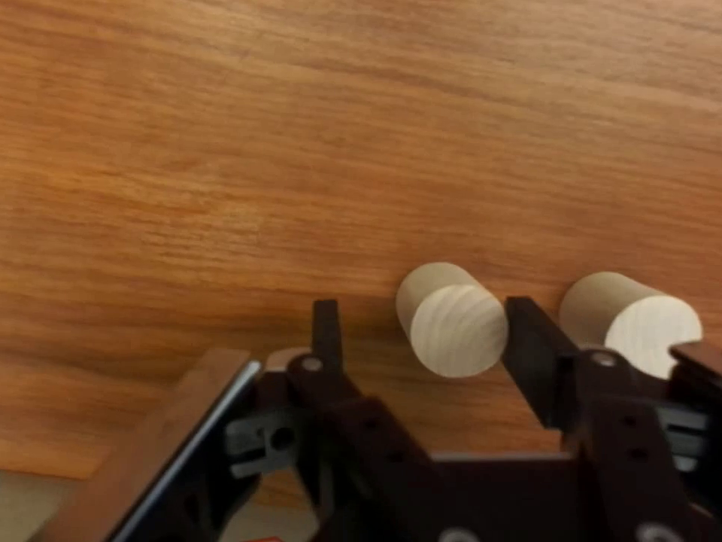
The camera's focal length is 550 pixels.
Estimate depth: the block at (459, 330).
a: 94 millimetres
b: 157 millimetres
b
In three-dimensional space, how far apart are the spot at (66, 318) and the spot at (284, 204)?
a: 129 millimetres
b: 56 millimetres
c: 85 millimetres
c
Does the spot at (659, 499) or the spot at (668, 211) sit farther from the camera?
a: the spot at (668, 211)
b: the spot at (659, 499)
a
